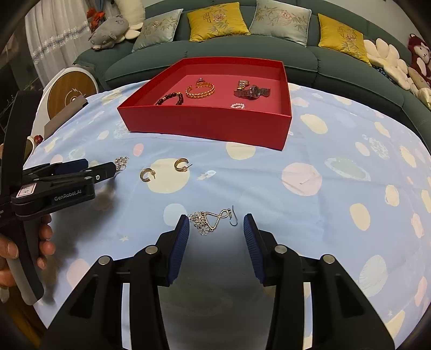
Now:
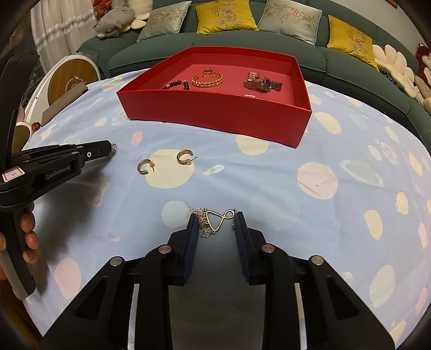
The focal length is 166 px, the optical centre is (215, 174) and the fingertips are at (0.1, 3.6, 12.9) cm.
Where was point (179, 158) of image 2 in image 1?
[176, 166]
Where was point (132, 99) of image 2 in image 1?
[131, 114]
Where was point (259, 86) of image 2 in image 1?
[248, 94]
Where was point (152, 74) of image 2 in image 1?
[148, 89]
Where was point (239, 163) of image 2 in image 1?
[229, 167]
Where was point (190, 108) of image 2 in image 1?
[184, 121]
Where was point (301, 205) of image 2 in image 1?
[286, 202]
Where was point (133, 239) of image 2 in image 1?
[139, 238]
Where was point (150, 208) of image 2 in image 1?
[153, 210]
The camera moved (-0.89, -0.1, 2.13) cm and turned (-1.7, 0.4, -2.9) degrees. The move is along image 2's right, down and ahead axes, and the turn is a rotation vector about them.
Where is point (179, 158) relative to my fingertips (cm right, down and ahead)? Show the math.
Same point in image 1: (176, 166)
Lens distortion: small
Without the rotation = (176, 166) rotated by (1.7, -0.4, 2.9) degrees = (175, 159)
Disparity in x = 175 − 179 = -4 px, too small to triangulate
Estimated depth ≈ 16.3 cm
Right of the camera = (x − centre x) × depth / focal length = (179 − 215) × 16.3 / 166 = -3.5 cm
Down from the camera = (y − centre y) × depth / focal length = (158 − 174) × 16.3 / 166 = -1.6 cm
Offset = (right, down, depth) − fingertips = (-3.5, -1.6, 16.3) − (0.1, 3.6, 12.9) = (-3.6, -5.2, 3.4) cm
Between the fingers? no
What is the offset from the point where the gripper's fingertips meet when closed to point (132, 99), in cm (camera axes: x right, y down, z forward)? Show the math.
Same point in image 1: (131, 114)
Lens distortion: too large to triangulate
Estimated depth ≈ 17.9 cm
Right of the camera ≈ -10.7 cm
Down from the camera ≈ -9.7 cm
Offset = (right, down, depth) − fingertips = (-10.7, -9.7, 17.9) − (0.1, 3.6, 12.9) = (-10.8, -13.3, 5.0) cm
Between the fingers? no
